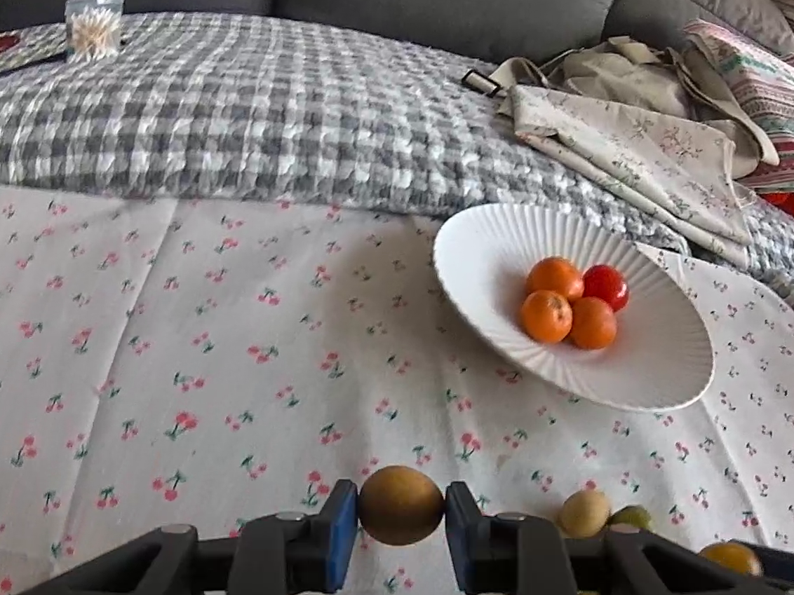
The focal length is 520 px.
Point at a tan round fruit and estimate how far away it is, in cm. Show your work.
Location: (399, 498)
Opposite edges: (370, 477), (428, 535)
Span in the image = √((428 - 370)² + (535 - 477)²) = 82 px
True span ≈ 2.4 cm
Distance = focal length × true span / span in the image = 520 × 2.4 / 82 = 15.2 cm
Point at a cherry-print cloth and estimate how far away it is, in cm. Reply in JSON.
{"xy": [99, 371], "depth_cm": 26.2}
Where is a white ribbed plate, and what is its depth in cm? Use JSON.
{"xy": [656, 365], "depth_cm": 33.8}
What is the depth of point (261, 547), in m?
0.09
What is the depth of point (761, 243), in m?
0.53
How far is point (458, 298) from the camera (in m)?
0.31
